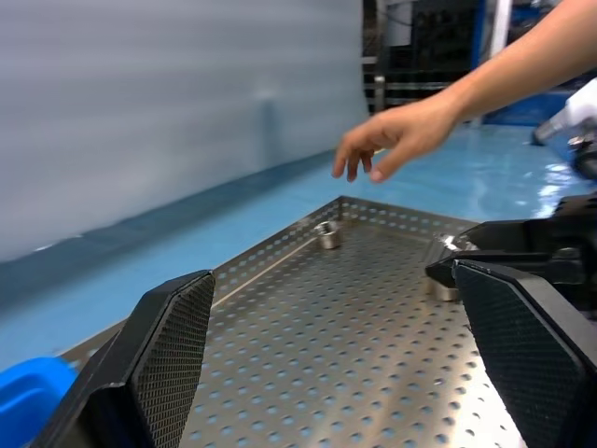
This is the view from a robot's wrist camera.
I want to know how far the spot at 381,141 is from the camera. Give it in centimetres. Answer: 41.1 centimetres.
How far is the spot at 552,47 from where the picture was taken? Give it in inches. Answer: 13.0 inches.
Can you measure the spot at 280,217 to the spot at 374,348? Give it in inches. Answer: 12.4 inches.
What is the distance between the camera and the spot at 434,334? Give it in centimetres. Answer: 31.1 centimetres.
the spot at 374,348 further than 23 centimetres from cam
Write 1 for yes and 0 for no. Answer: 1
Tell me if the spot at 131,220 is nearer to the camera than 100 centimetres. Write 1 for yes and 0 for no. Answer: 1
